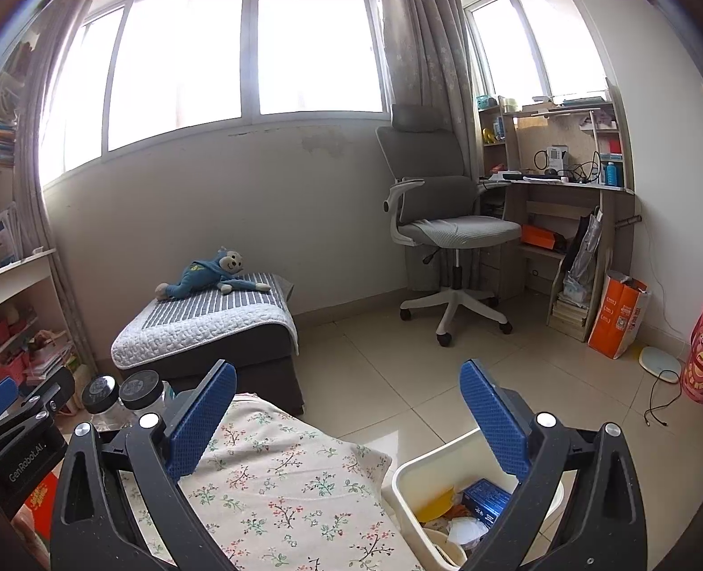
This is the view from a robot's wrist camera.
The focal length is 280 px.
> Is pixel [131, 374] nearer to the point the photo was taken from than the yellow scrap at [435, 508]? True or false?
false
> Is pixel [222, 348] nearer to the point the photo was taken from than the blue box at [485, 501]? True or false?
false
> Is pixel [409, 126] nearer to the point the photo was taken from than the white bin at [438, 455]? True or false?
false
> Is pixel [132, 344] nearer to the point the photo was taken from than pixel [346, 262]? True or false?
true
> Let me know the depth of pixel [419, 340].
1.190 m
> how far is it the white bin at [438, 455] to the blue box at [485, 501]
0.160 m
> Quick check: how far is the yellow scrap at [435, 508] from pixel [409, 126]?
1.523 m
